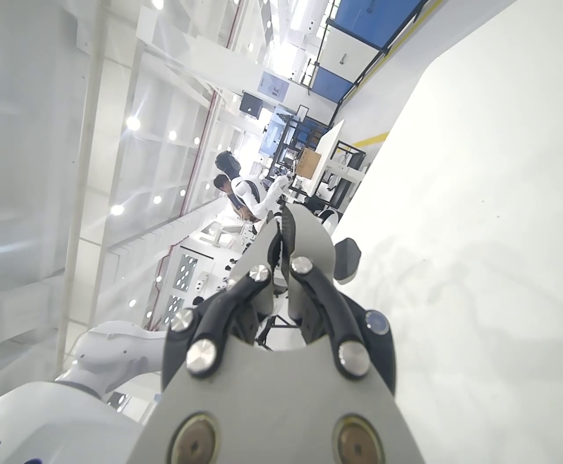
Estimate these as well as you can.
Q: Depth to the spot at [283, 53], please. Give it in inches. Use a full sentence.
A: The spot at [283, 53] appears at a camera distance of 192.5 inches.
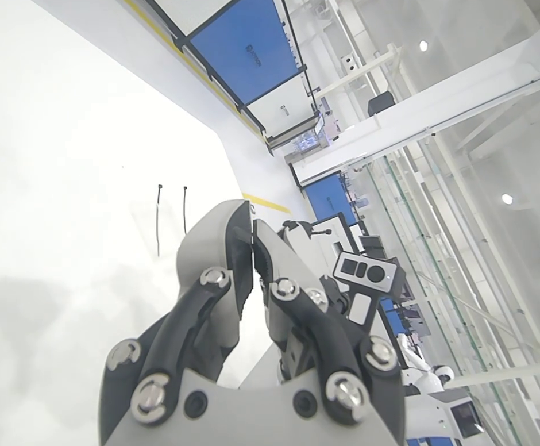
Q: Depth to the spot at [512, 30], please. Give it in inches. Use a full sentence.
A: The spot at [512, 30] appears at a camera distance of 90.8 inches.
